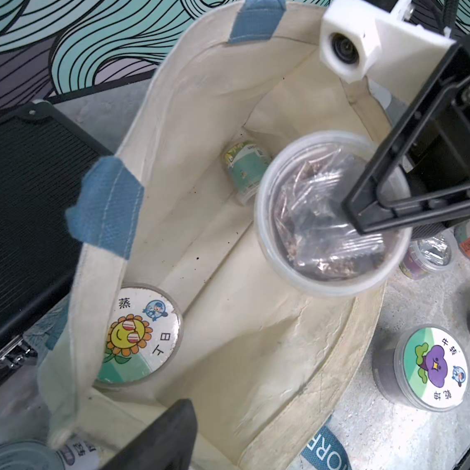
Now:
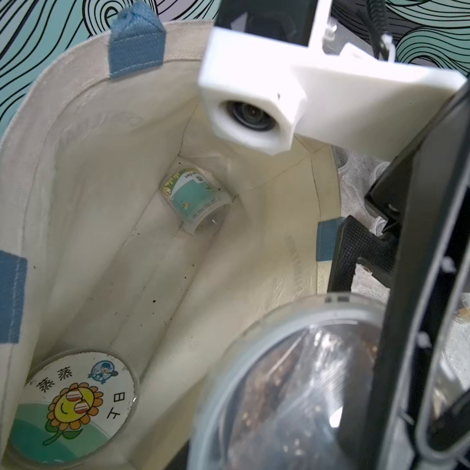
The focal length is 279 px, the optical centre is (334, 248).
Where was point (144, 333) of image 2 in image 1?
[185, 286]
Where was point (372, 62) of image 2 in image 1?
moved
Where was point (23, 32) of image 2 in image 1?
out of view
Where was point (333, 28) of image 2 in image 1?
moved
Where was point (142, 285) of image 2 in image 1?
[189, 241]
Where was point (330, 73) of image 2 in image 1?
moved
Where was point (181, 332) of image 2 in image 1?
[219, 292]
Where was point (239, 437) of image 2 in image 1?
moved
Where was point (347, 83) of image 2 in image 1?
moved
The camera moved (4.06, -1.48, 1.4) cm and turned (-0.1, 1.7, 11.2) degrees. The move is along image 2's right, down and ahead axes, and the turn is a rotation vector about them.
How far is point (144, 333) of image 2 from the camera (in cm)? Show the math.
Match in image 1: (185, 286)
Lens distortion: small, but non-square pixels can throw off triangulation
Depth by eye ≈ 33.2 cm
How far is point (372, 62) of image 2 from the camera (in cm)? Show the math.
Match in image 1: it moved, so can't triangulate
Depth by eye ≈ 8.8 cm
